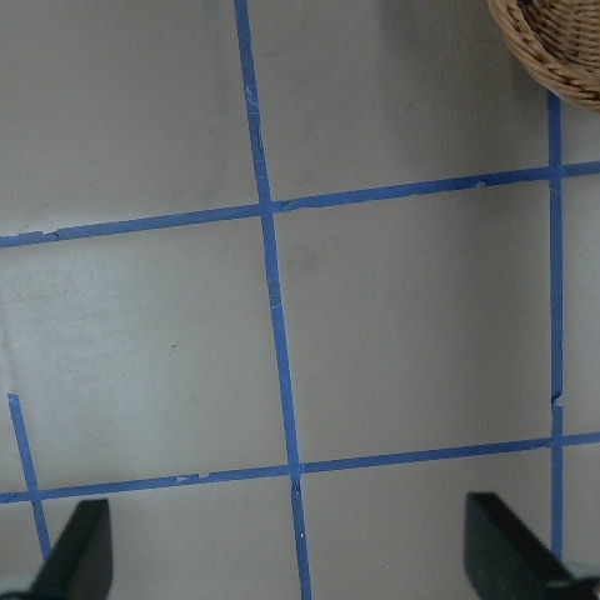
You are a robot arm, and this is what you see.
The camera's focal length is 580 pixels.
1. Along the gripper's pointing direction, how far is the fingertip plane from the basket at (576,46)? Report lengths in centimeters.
about 30.5 centimeters
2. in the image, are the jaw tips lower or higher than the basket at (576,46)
lower
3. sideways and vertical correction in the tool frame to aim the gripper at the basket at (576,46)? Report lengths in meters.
right 0.242 meters and up 0.218 meters
